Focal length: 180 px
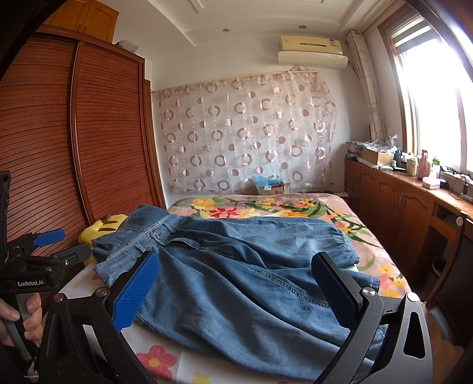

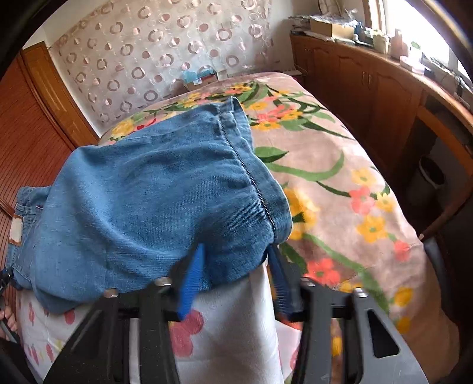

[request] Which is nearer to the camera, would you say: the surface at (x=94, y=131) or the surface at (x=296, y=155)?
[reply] the surface at (x=296, y=155)
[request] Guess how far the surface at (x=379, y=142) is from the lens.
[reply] about 0.87 m
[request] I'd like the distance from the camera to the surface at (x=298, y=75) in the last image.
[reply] about 1.50 m
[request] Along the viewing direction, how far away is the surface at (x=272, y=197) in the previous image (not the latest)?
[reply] about 1.52 m
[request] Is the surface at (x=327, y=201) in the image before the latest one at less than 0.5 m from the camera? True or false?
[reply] false
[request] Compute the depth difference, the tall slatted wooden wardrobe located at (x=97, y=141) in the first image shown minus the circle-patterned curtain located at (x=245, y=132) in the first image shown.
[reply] about -1.25 m
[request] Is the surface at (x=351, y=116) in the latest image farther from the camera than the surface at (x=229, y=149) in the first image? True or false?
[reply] false
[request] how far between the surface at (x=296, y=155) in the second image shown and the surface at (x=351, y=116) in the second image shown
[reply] about 0.96 m
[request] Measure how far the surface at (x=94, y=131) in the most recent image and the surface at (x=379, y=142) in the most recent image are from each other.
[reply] about 2.88 m
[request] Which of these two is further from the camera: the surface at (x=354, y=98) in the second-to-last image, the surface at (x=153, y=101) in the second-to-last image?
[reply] the surface at (x=153, y=101) in the second-to-last image
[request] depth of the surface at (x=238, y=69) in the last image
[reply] about 1.61 m
